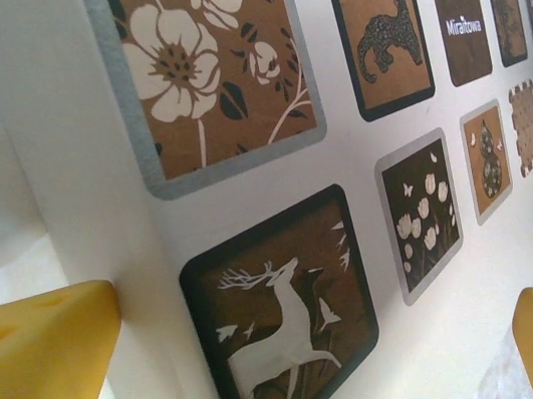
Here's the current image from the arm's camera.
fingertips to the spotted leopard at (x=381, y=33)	83 mm
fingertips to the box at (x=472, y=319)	86 mm
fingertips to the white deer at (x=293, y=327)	8 mm
